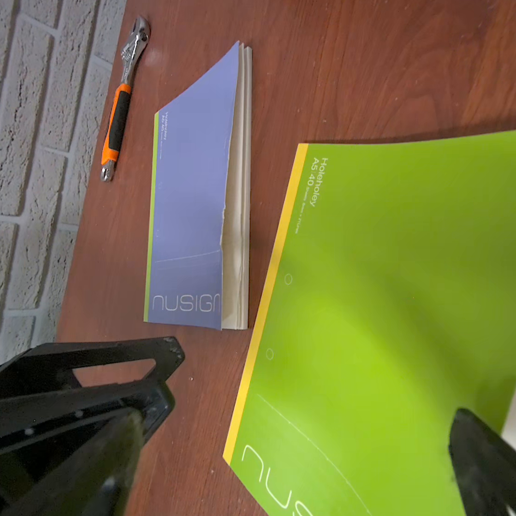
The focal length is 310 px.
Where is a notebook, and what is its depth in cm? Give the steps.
Pixel: (199, 210)
Opposite edges: (195, 325), (202, 76)
Size in the image = √((202 - 195)² + (325 - 76)²) = 249 px
Actual size ≈ 20.4 cm
Distance from the camera = focal length · actual size / size in the image = 310 · 20.4 / 249 = 25.4 cm
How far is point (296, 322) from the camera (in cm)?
19.0
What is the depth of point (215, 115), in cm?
26.0
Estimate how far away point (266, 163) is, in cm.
22.3
